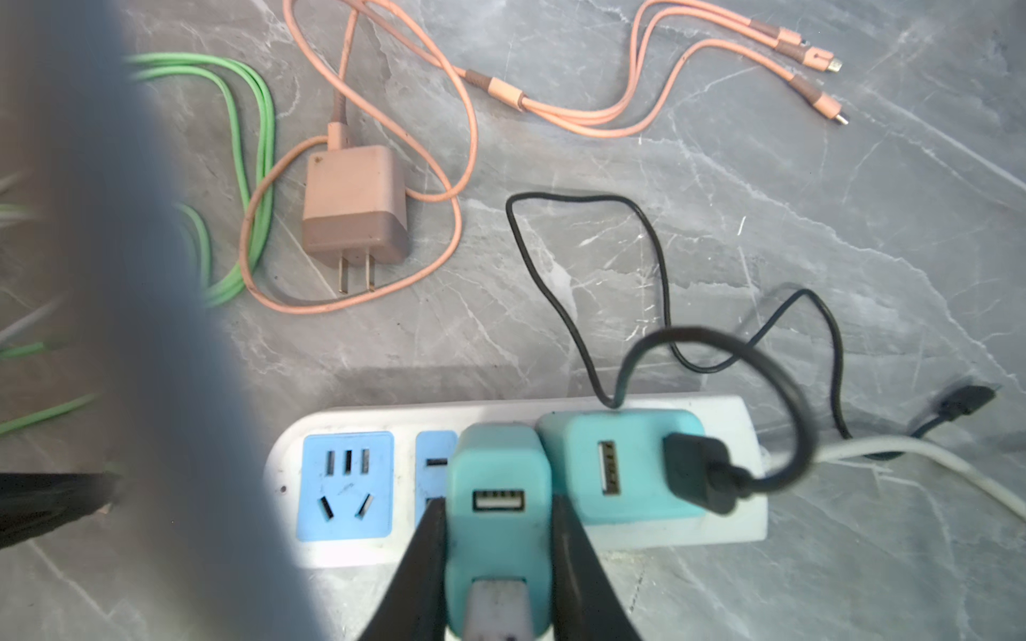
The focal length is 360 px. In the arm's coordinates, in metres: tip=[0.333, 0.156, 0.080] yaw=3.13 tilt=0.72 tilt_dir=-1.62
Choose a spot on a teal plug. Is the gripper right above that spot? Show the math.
Teal plug: at (499, 533)
Where the gripper would land: (504, 517)
Offset right in the picture ≈ -0.002 m
Offset up in the picture ≈ 0.000 m
Picture right, in the arm's axes = (cos(yaw), sin(yaw)) = (cos(3.13), sin(3.13)) = (-1.000, 0.012)
Picture up, in the arm's axes = (-sin(yaw), cos(yaw)) = (-0.012, -1.000)
Move = offset right × picture right + offset up × picture up = -0.002 × (-1.000, 0.012) + 0.000 × (-0.012, -1.000) = (0.002, 0.000) m
New position = tip + move = (0.333, 0.156) + (0.002, 0.000) = (0.335, 0.156) m
Length of the move = √(0.002² + 0.000²) = 0.002 m
Lined up (within 0.02 m)? 0.002 < 0.02, so yes
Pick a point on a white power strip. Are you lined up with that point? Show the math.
White power strip: at (345, 416)
Where the gripper would land: (504, 517)
Offset right in the picture ≈ -0.061 m
Offset up in the picture ≈ 0.023 m
Picture right, in the arm's axes = (cos(yaw), sin(yaw)) = (cos(3.13), sin(3.13)) = (-1.000, 0.012)
Picture up, in the arm's axes = (-sin(yaw), cos(yaw)) = (-0.012, -1.000)
Move = offset right × picture right + offset up × picture up = -0.061 × (-1.000, 0.012) + 0.023 × (-0.012, -1.000) = (0.061, -0.024) m
New position = tip + move = (0.333, 0.156) + (0.061, -0.024) = (0.394, 0.132) m
Length of the move = √(0.061² + (-0.024)²) = 0.066 m
Lined up (within 0.02 m)? 0.066 ≥ 0.02, so no
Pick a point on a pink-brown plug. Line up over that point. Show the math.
Pink-brown plug: at (352, 204)
Where the gripper would land: (504, 517)
Offset right in the picture ≈ -0.066 m
Offset up in the picture ≈ 0.107 m
Picture right, in the arm's axes = (cos(yaw), sin(yaw)) = (cos(3.13), sin(3.13)) = (-1.000, 0.012)
Picture up, in the arm's axes = (-sin(yaw), cos(yaw)) = (-0.012, -1.000)
Move = offset right × picture right + offset up × picture up = -0.066 × (-1.000, 0.012) + 0.107 × (-0.012, -1.000) = (0.065, -0.108) m
New position = tip + move = (0.333, 0.156) + (0.065, -0.108) = (0.398, 0.048) m
Length of the move = √(0.065² + (-0.108)²) = 0.126 m
Already lined up (within 0.02 m)? 0.126 ≥ 0.02, so no
